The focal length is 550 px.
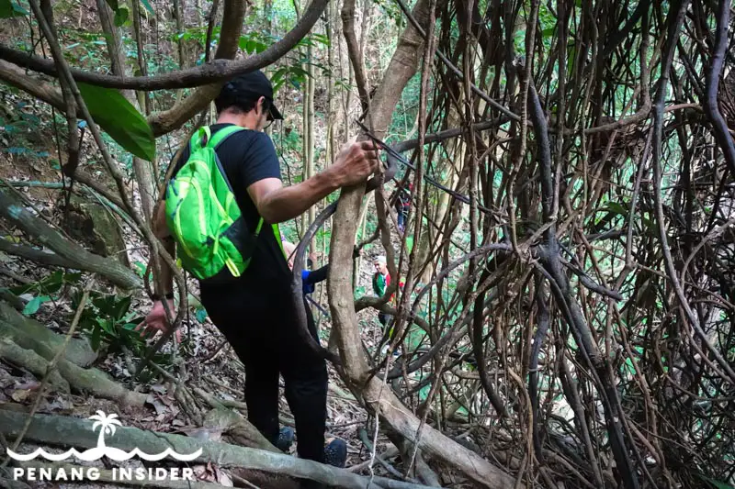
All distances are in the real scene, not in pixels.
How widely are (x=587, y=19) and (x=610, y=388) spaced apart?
0.95 meters

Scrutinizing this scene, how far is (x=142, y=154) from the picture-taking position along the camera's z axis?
47.2 inches

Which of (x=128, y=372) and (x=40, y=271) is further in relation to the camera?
(x=40, y=271)

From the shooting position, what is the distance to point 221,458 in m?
1.54

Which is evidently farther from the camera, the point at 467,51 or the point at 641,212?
the point at 641,212

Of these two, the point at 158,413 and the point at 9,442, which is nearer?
the point at 9,442

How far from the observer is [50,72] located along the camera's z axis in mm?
1113

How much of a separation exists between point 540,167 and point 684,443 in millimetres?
959

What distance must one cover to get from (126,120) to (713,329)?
8.00 feet

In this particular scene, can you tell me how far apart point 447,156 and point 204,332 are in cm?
242

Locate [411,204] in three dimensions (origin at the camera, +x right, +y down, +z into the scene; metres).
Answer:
(0.10, -0.09, 1.25)

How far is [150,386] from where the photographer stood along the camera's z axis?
87.4 inches

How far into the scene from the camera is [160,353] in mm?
2324

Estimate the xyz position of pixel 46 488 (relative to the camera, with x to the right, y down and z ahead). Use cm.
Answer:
(-74, 56, 127)

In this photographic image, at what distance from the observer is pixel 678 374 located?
232 cm

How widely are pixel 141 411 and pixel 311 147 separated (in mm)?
2582

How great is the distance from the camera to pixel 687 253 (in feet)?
5.49

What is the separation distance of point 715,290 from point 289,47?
4.94ft

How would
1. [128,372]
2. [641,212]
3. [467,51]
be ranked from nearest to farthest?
[467,51] < [641,212] < [128,372]

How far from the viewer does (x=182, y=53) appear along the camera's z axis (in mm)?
2908

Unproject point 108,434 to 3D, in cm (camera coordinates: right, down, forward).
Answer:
(-66, 49, 142)

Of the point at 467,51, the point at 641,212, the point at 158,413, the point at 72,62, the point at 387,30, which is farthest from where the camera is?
the point at 387,30

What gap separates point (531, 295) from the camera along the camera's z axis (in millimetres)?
1559
